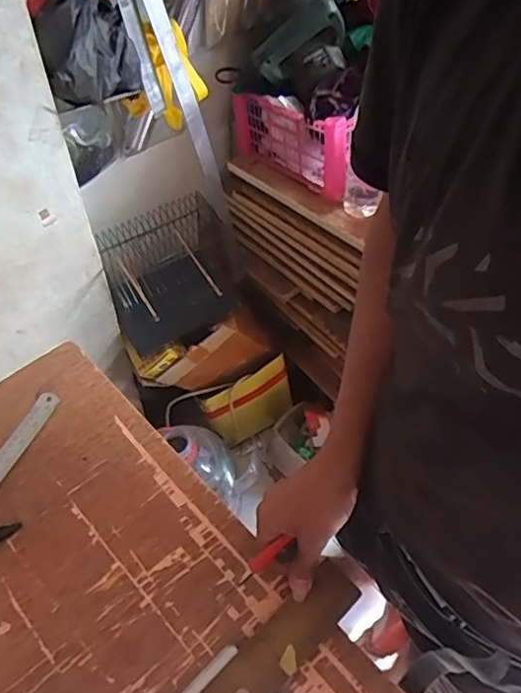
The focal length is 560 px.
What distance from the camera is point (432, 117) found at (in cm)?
26.1

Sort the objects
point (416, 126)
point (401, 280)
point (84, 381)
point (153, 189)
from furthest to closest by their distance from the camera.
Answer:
point (153, 189)
point (84, 381)
point (401, 280)
point (416, 126)

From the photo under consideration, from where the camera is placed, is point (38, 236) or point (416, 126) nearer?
point (416, 126)

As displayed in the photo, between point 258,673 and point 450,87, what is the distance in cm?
47.4

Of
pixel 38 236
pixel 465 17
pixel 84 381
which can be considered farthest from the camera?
pixel 38 236

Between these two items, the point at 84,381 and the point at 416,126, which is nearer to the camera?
the point at 416,126

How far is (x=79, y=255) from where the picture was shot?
2.917ft

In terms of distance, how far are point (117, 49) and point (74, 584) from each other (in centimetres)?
65.7

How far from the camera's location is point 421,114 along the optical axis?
271 millimetres

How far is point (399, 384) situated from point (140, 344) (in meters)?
0.732

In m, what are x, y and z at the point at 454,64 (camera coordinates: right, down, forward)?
(0.081, -0.118, 0.247)

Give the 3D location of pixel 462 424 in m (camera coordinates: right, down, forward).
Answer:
(0.104, 0.041, 0.292)

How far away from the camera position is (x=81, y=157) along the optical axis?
34.74 inches

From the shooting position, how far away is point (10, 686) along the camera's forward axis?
0.474 m

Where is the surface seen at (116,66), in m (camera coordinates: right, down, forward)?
(-0.188, -0.362, 0.740)

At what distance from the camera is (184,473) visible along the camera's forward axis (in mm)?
601

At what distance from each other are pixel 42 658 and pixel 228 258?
777 mm

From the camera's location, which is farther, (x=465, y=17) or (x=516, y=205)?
(x=465, y=17)

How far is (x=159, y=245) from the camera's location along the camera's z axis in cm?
111.5

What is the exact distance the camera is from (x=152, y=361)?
108.6 cm

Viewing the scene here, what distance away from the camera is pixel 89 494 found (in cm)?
58.0

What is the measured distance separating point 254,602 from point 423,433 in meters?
0.290

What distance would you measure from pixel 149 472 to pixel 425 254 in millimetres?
422
